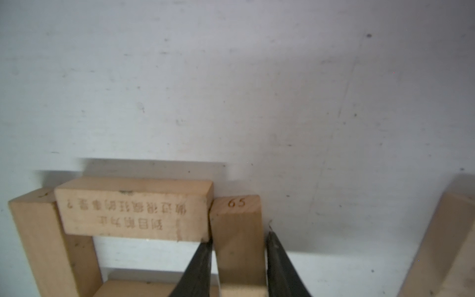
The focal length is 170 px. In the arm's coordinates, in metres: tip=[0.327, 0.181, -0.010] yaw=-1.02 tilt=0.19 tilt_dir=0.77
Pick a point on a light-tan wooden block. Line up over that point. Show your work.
Light-tan wooden block: pixel (106, 206)
Going straight down, the gripper lands at: (237, 243)
Offset right in the picture ≈ -0.061 m
Offset up in the picture ≈ 0.029 m
Picture right, in the arm's axes = (cos(yaw), sin(yaw)) = (cos(-1.02), sin(-1.02)) = (0.523, -0.852)
Picture up, in the arm's axes = (-sin(yaw), cos(yaw)) = (0.852, 0.523)
Move = offset right · picture right + offset up · picture up = -0.061 · (0.523, -0.852) + 0.029 · (0.852, 0.523) = (-0.007, 0.067) m
New position = tip + move = (0.327, 0.181) + (-0.007, 0.067) = (0.320, 0.248) m
Length of the move = √((-0.007)² + 0.067²) = 0.067 m
Lined up already (within 0.02 m)? 0.067 ≥ 0.02, so no
